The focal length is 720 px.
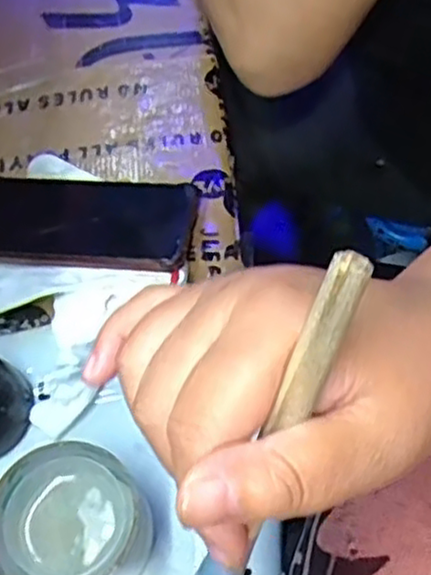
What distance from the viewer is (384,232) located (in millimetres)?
805

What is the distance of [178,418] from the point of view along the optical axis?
0.644ft

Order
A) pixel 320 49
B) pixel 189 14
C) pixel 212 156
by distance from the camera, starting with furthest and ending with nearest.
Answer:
pixel 189 14
pixel 212 156
pixel 320 49

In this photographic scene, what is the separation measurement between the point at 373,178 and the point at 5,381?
1.432ft

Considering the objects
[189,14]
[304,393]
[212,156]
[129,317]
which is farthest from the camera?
[189,14]

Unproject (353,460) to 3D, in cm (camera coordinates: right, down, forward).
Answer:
(3.7, 4.6, 19.1)

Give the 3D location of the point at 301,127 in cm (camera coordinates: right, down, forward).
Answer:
(8.6, -15.9, 71.3)

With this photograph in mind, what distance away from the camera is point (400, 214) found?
0.764m

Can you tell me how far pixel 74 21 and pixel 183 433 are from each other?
0.578 meters

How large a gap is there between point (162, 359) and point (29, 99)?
0.466m

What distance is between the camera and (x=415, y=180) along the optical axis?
0.726 m

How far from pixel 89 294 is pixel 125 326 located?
249 millimetres

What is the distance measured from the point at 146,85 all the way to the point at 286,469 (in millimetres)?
500

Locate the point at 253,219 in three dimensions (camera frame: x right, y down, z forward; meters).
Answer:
(0.070, -0.125, 1.324)

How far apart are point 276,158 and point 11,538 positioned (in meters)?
0.464

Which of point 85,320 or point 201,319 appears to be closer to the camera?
point 201,319

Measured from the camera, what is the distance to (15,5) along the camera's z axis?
70.4 centimetres

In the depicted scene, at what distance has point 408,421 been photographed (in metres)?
0.201

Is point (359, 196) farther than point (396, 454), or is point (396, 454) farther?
point (359, 196)

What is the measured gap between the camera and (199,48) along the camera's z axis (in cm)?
65.1

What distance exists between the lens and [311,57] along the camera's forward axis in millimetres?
489

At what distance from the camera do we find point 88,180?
1.875 ft

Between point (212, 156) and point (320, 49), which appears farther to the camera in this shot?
point (212, 156)
